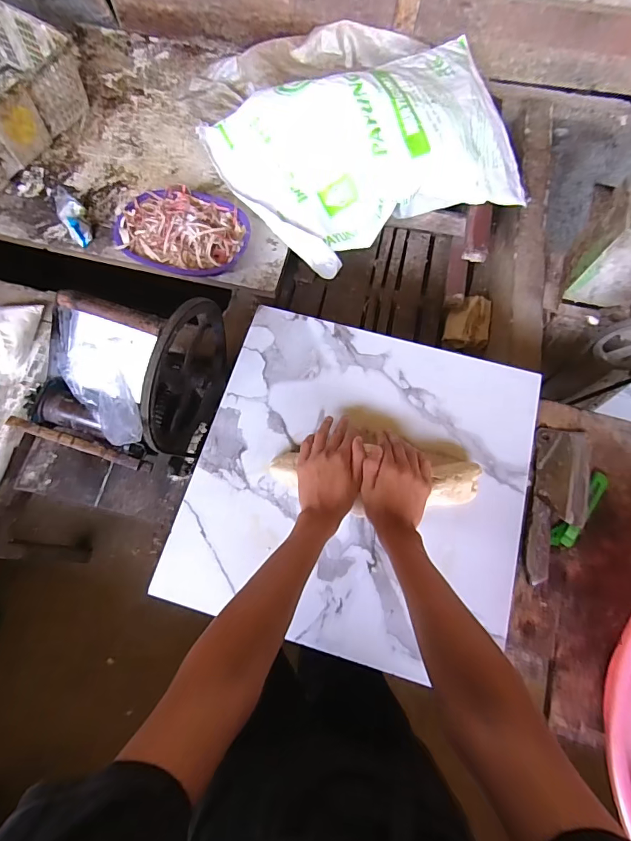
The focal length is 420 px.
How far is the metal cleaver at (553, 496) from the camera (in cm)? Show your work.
Opposite edges: (553, 428), (535, 586)
True size ≈ 24.2 cm
Size in the image = √((553 − 535)² + (586 − 428)²) = 159 px
Depth = focal length × true size / size in the image = 420 × 24.2 / 159 = 63.9 cm
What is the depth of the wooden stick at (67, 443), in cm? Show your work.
Opposite edges: (8, 419), (143, 466)
True size ≈ 22.3 cm
Size in the image = √((143 − 8)² + (466 − 419)²) = 143 px
Depth = focal length × true size / size in the image = 420 × 22.3 / 143 = 65.5 cm
